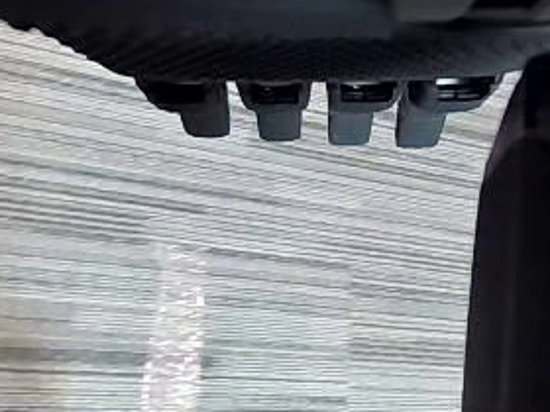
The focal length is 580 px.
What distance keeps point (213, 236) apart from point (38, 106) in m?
0.202

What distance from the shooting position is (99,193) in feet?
1.843

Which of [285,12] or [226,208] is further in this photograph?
[226,208]

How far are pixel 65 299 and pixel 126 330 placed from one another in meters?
0.060

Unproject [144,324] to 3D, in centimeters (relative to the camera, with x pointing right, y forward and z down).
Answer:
(-12.2, 55.3, 11.0)

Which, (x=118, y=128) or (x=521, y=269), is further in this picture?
(x=118, y=128)

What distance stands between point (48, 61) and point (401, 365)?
47.5cm

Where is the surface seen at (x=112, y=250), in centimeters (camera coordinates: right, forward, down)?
(-15.1, 55.7, 4.1)

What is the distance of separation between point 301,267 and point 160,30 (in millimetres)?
559

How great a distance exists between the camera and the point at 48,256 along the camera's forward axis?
538 mm

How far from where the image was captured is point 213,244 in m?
0.588

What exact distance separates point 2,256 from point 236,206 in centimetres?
21.6

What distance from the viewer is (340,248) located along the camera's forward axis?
2.078ft

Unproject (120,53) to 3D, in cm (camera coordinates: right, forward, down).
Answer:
(-1.9, 7.4, -1.9)

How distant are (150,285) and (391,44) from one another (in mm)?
525

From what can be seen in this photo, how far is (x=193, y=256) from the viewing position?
0.580 m

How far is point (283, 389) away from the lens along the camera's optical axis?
584mm

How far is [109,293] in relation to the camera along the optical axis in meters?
0.549

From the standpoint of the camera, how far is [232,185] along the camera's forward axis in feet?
1.990

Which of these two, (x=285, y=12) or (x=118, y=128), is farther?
(x=118, y=128)

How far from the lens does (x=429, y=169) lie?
690 mm
